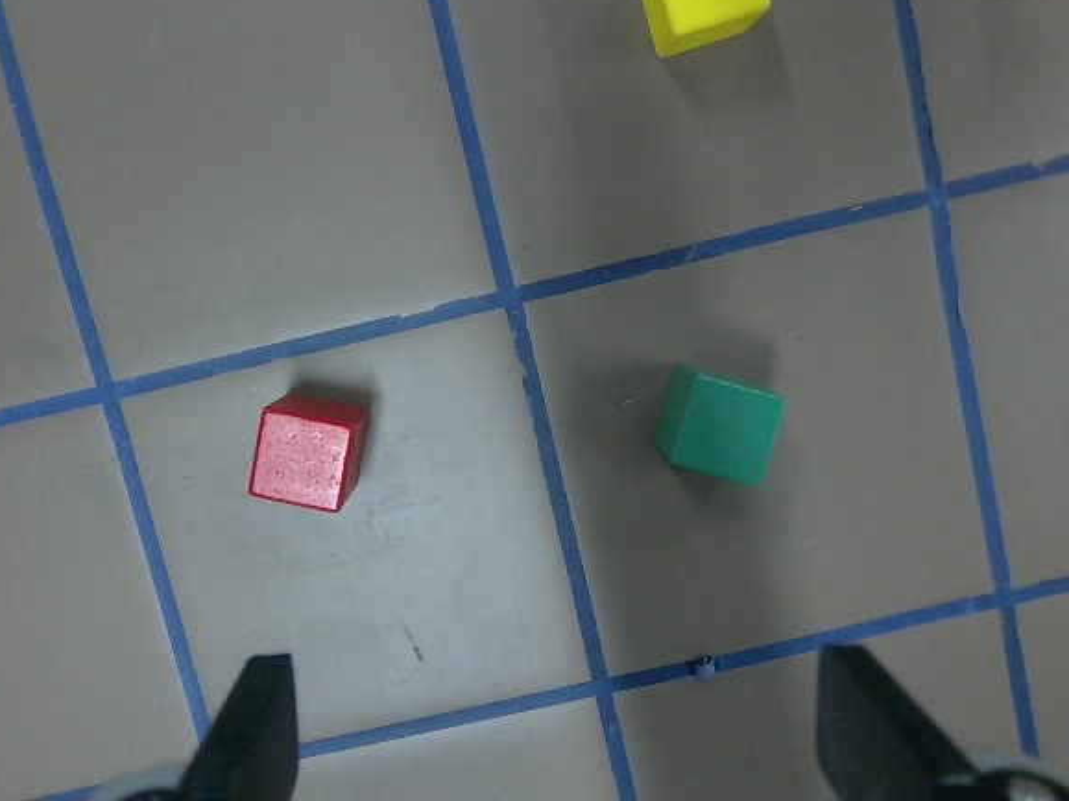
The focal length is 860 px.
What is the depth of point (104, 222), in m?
0.478
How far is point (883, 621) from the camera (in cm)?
49.6
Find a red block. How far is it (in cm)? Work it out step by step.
Position in the image: (309, 454)
Opposite edges: (258, 441), (359, 461)
Apparent size = √((359 − 258)² + (461 − 441)²) = 103 px
Actual size ≈ 5.4 cm
Depth = focal length × actual size ÷ apparent size = 860 × 5.4 ÷ 103 = 45.1 cm
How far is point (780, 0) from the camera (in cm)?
45.8
